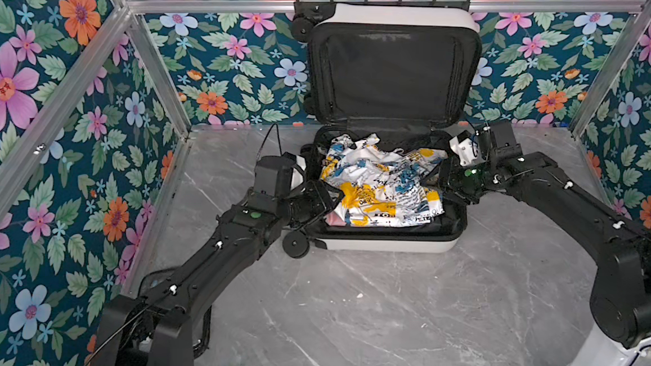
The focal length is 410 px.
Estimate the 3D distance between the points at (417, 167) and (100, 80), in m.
0.73
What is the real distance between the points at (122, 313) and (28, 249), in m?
0.42
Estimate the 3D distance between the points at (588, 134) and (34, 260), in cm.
136.9
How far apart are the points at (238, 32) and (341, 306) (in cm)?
69.6
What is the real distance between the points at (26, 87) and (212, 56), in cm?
44.2
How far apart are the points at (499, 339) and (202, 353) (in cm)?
60.5
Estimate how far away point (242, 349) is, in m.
0.84
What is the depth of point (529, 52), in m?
1.07
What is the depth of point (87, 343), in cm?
85.0
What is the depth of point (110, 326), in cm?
43.2
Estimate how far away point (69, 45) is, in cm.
79.5
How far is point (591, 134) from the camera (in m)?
1.20
